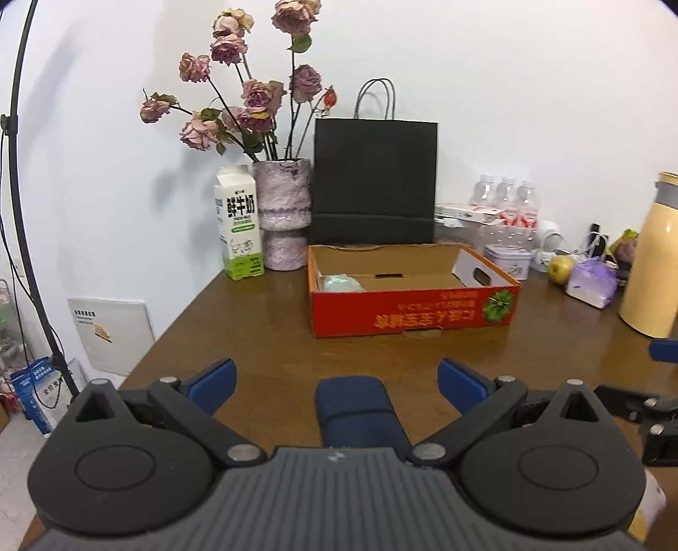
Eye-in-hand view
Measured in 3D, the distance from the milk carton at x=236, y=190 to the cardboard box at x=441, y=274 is 46 centimetres.
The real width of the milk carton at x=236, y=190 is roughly 8 centimetres.
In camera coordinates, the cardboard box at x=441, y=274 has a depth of 66 centimetres.
